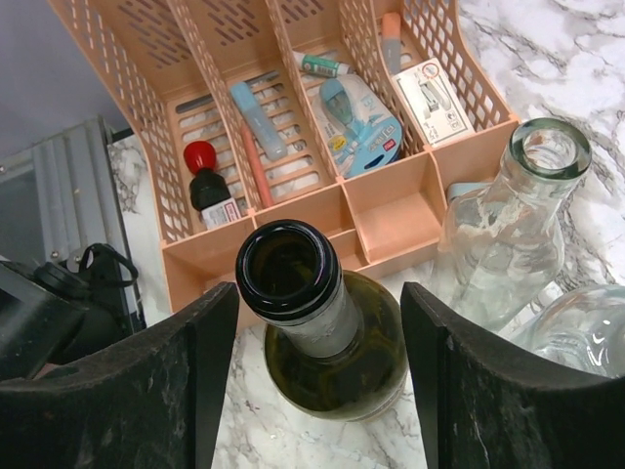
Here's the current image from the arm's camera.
Which lateral direction should the end effector move to get clear of the short bottle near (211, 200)? -> right
If the gripper moves 10 centimetres straight forward, do its fingertips overshoot the position level with the short bottle? Return a boolean. -> false
Does the distance from the fingertips to the red-capped stopper, in a straight line, come to at most 30 centimetres? Return a boolean. -> false
